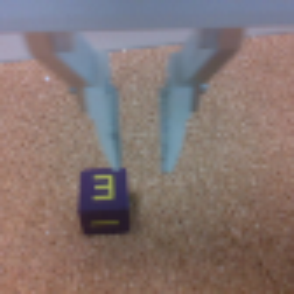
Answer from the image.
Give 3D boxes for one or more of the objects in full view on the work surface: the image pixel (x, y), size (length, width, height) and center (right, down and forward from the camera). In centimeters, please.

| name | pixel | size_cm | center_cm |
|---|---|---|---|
| purple cube | [103, 208] | [3.7, 3.5, 3.4] | [-3.1, 4.1, 27.3] |

